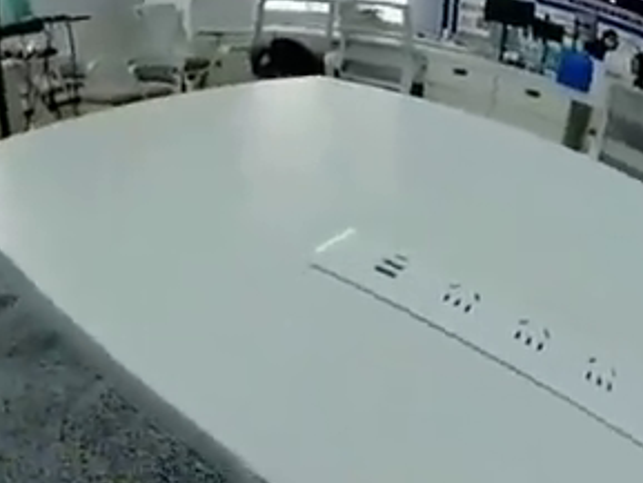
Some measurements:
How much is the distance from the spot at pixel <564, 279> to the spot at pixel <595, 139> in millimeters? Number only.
2272

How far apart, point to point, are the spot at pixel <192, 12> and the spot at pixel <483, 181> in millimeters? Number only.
3972

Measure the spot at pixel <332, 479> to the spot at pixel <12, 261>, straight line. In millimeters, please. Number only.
215

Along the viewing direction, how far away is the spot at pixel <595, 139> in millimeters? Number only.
2088

